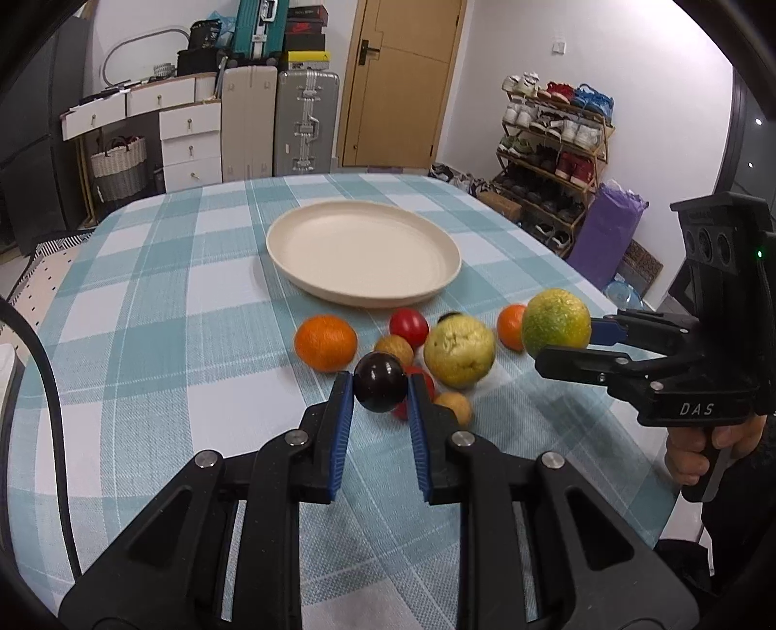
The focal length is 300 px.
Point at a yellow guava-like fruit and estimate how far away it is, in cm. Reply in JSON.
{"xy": [459, 350], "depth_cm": 17.4}
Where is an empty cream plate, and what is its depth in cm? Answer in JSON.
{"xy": [364, 252], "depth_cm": 31.8}
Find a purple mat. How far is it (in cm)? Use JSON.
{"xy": [604, 233], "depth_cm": 114.8}
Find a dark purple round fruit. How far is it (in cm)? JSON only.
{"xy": [379, 382], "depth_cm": 11.4}
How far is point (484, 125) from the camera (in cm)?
191.1
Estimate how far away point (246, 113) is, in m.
1.22
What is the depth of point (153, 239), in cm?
29.1
